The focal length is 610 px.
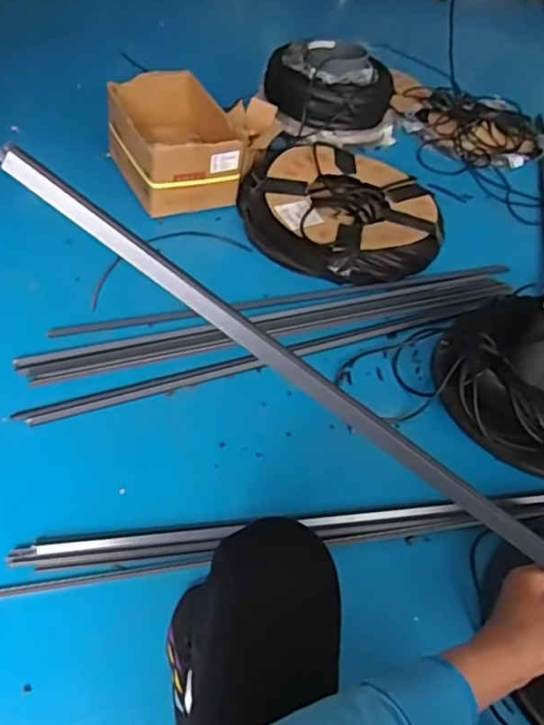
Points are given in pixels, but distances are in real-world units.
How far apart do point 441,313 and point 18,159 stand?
121.9 cm

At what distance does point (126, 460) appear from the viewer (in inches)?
43.36

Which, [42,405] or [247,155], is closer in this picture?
[42,405]

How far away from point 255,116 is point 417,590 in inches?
52.58

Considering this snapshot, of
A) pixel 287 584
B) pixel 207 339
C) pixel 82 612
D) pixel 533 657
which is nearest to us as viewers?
pixel 533 657

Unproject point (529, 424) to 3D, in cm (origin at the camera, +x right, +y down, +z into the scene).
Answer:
(49.3, 12.5, 123.3)

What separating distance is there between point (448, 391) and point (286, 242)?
54.9 cm

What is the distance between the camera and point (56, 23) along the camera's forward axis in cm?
227.4

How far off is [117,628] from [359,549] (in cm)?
43.7

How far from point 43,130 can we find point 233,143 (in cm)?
67.6

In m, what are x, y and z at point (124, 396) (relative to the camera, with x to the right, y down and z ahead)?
(-0.300, 0.070, 1.199)

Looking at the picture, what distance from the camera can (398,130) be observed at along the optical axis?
207.5 cm

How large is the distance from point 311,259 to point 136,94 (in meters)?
0.66

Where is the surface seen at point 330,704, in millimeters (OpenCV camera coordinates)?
(39, 233, 403)

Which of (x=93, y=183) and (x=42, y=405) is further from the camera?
(x=93, y=183)

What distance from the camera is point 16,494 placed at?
100.0cm

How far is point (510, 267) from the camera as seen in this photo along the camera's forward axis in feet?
5.62

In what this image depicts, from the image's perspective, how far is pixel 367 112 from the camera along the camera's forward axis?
77.03 inches

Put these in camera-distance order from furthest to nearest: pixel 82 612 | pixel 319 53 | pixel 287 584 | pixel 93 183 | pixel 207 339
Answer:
pixel 319 53 → pixel 93 183 → pixel 207 339 → pixel 82 612 → pixel 287 584

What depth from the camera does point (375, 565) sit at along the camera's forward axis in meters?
1.05

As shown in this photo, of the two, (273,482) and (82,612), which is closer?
(82,612)

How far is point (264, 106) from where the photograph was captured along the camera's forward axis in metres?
1.76

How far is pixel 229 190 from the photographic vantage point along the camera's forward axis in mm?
1603
